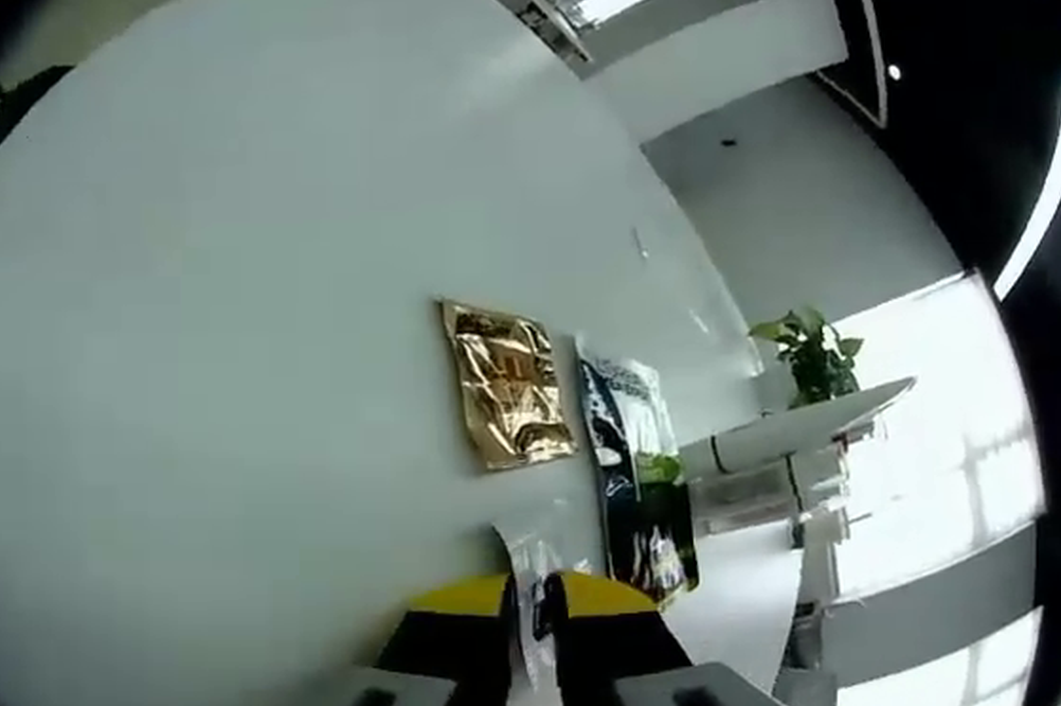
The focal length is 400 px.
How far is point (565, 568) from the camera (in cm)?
13.7
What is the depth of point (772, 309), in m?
2.220
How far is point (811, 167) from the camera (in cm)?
203.7
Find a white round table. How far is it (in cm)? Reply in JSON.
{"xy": [190, 383], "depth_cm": 6.3}
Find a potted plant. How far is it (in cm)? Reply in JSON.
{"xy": [819, 353], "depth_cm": 88.7}
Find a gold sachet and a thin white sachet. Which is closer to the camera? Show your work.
Gold sachet: at (508, 409), depth ≈ 14.4 cm
Thin white sachet: at (523, 576), depth ≈ 11.6 cm
Compare the depths: 11.6 < 14.4
Answer: thin white sachet
